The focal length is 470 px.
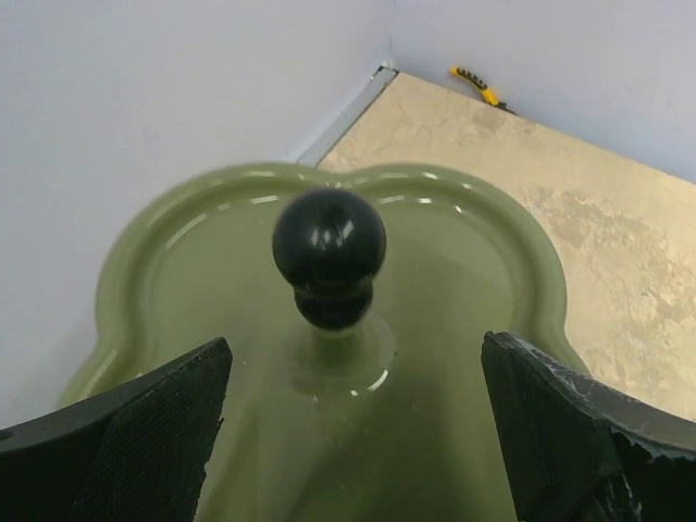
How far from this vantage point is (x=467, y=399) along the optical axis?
164 millimetres

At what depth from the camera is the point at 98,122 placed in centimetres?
34.1

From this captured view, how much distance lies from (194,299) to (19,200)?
20.6 centimetres

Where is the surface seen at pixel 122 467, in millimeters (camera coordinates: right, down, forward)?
(-41, 37, 88)

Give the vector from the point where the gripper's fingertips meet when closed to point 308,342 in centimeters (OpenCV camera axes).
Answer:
(-2.0, 0.4, 2.8)

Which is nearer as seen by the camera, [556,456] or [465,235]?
[556,456]

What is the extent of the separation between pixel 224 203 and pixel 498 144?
1.571ft

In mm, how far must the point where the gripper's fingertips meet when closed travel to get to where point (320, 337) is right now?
24

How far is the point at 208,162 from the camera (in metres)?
0.46

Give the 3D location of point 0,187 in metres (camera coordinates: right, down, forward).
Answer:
(-0.211, -0.045, 0.302)

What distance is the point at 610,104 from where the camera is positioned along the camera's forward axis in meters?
0.59

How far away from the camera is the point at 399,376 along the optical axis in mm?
168

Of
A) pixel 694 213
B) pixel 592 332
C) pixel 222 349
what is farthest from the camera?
pixel 694 213

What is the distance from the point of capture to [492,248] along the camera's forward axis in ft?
0.66

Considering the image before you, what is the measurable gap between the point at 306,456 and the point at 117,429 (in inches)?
3.16

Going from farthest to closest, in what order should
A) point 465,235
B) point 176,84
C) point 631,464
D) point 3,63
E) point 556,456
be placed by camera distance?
point 176,84, point 3,63, point 465,235, point 556,456, point 631,464

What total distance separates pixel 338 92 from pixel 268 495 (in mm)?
566

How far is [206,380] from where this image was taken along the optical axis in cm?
12.9

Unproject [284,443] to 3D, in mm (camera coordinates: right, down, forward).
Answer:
(-21, 60, 156)

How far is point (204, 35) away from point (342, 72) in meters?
0.26

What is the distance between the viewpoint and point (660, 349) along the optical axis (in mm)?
435

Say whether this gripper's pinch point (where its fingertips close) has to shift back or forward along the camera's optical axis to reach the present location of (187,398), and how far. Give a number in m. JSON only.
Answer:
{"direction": "back", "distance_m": 0.031}

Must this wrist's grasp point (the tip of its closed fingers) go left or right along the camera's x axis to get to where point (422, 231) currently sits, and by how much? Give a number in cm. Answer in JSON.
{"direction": "right", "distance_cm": 2.8}

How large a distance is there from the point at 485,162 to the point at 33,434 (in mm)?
569

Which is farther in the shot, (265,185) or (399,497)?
(265,185)

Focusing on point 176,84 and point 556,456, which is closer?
point 556,456

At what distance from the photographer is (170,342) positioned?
0.567 ft
